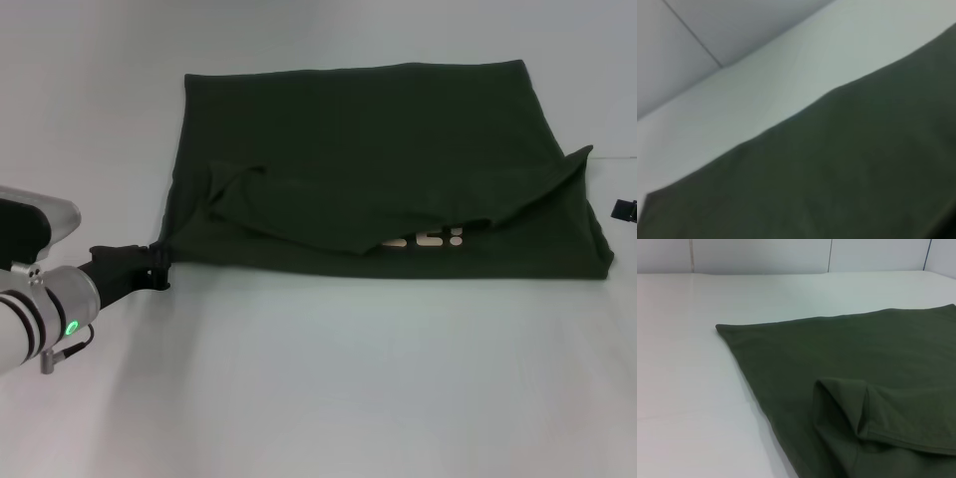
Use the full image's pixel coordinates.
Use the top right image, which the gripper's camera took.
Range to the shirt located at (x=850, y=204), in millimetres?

Estimated at 431 millimetres.

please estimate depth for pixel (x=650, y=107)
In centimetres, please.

Close to 117.3 centimetres.

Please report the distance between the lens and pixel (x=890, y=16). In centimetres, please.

Pixel (x=890, y=16) sits about 69.1 centimetres away.

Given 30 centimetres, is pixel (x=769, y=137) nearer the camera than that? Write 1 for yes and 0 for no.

0

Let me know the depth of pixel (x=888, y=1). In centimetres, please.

73.3 centimetres from the camera.

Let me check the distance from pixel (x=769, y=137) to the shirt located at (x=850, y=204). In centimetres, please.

Looks like 23.7 centimetres.

